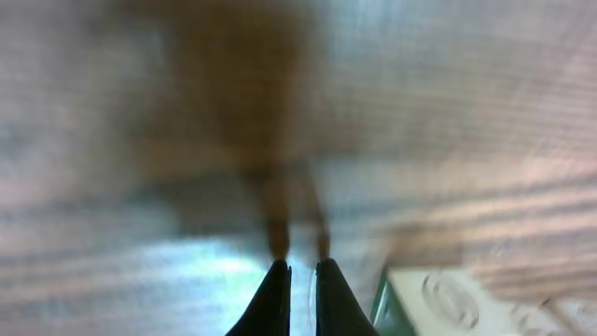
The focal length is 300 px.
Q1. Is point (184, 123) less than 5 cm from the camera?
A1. No.

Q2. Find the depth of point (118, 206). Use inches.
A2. Roughly 3 in.

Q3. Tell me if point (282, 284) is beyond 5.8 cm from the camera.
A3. Yes.

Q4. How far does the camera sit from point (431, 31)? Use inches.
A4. Roughly 3 in.

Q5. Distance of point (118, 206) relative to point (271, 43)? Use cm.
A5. Roughly 6 cm.

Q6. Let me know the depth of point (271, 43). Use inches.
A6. Roughly 3 in.

